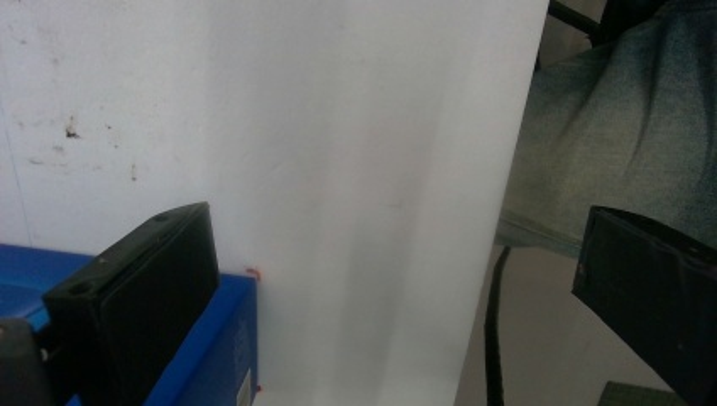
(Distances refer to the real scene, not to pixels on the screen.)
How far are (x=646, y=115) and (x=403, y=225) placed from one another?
222 mm

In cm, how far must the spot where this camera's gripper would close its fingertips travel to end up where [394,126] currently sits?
10.0

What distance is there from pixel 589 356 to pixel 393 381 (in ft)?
3.295

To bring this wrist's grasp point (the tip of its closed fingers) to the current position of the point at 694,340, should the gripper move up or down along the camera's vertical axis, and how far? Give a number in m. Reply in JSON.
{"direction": "down", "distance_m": 0.017}

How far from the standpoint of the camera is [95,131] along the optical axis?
0.212 metres

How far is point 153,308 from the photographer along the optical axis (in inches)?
2.73

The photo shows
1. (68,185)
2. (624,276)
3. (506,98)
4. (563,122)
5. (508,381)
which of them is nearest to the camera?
(624,276)

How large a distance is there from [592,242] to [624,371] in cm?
122.7

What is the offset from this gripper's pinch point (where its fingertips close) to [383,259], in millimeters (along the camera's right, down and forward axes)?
(5, 27, 111)

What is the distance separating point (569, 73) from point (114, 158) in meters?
0.361

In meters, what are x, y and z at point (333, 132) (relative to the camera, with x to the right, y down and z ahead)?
(-0.014, -0.039, 0.204)

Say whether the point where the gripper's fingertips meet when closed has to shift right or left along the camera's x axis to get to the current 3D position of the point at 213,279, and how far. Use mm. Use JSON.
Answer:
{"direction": "left", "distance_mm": 46}

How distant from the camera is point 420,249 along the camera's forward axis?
8.68 inches

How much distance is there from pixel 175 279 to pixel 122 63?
0.180 m

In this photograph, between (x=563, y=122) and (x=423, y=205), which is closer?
(x=423, y=205)

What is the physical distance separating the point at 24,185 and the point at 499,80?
288mm

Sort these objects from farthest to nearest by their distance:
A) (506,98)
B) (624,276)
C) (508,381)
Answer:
(508,381)
(506,98)
(624,276)

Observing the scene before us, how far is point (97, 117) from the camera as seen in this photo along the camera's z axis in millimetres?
210

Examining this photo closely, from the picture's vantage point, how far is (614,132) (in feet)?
0.932

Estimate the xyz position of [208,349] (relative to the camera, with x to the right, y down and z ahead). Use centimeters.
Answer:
(-7.1, 6.9, 17.4)

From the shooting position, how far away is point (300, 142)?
0.206 metres

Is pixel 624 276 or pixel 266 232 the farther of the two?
pixel 266 232

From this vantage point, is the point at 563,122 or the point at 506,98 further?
the point at 563,122

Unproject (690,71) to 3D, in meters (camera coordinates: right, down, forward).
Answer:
(0.255, -0.101, 0.281)

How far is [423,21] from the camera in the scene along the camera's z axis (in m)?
0.184

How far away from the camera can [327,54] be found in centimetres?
19.2

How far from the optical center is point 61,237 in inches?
9.27
